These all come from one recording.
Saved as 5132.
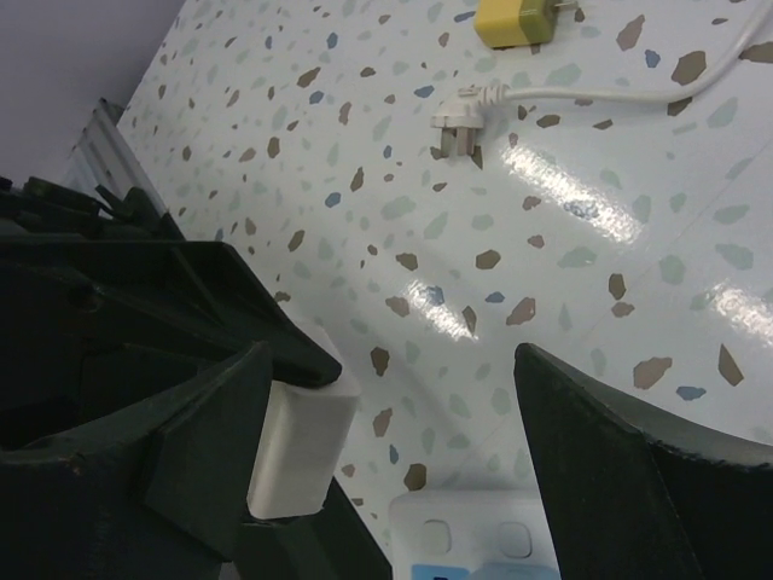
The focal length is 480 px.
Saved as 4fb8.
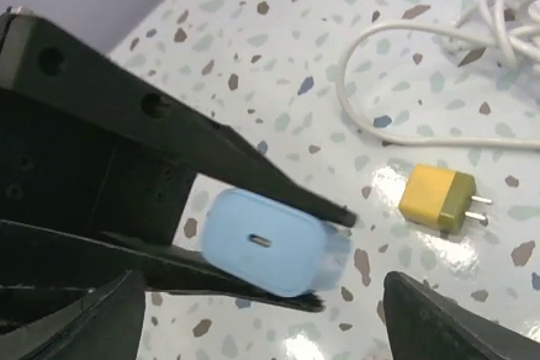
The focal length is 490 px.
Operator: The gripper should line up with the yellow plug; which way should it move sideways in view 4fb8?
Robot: right
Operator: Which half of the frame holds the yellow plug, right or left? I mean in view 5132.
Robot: right
